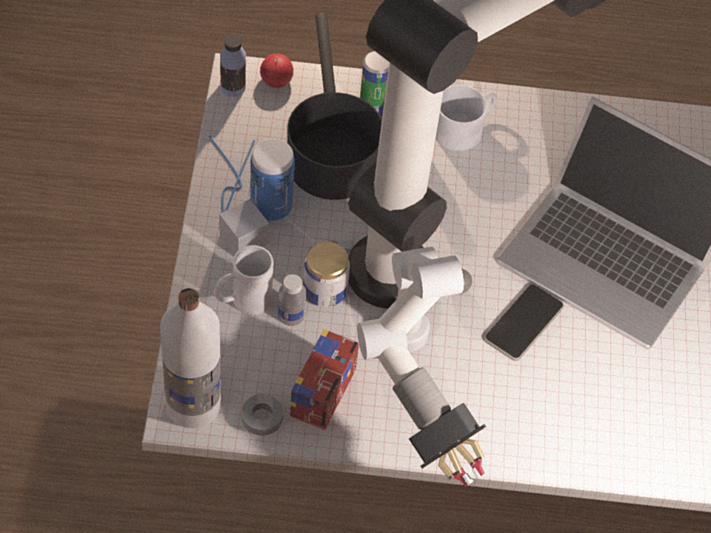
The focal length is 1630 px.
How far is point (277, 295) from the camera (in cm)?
274.3
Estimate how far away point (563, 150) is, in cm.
296.1
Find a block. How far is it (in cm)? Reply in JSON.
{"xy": [244, 226], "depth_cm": 274.5}
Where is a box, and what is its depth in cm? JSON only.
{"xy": [324, 379], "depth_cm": 255.9}
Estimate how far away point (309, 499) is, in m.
3.263
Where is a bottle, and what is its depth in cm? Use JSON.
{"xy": [292, 300], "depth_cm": 265.3}
